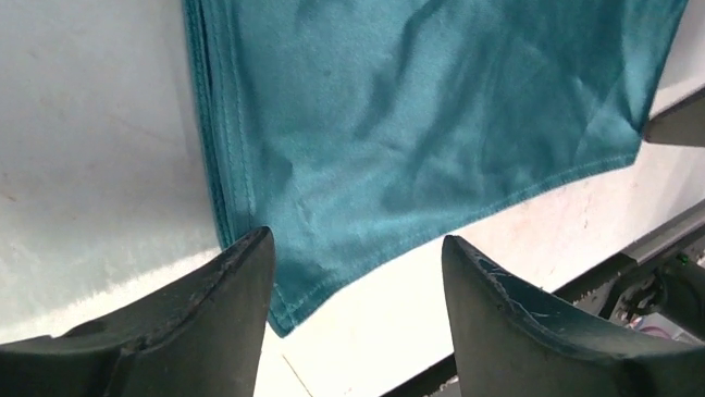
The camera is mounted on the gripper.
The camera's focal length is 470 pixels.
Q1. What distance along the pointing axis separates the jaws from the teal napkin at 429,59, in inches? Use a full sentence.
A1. For the fingertips to be even with the teal napkin at 429,59, the arm must advance 2.3 inches.

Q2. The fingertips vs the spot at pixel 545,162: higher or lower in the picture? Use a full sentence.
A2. In the picture, the fingertips appear lower than the spot at pixel 545,162.

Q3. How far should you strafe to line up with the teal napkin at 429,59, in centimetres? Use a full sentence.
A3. The side-to-side move that centers the gripper on the teal napkin at 429,59 is 2.6 centimetres to the right.

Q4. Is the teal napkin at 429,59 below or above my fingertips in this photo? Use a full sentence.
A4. The teal napkin at 429,59 appears above the fingertips in the photo.

